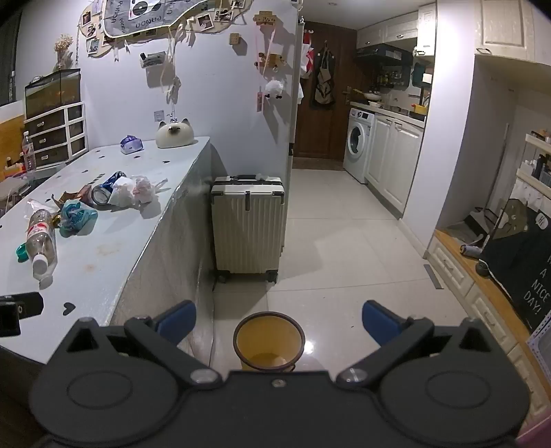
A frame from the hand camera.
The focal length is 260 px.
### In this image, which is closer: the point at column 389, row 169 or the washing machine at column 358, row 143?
point at column 389, row 169

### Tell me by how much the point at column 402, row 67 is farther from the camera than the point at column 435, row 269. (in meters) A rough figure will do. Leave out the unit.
0.7

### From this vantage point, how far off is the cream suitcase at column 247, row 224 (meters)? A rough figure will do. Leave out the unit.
1.2

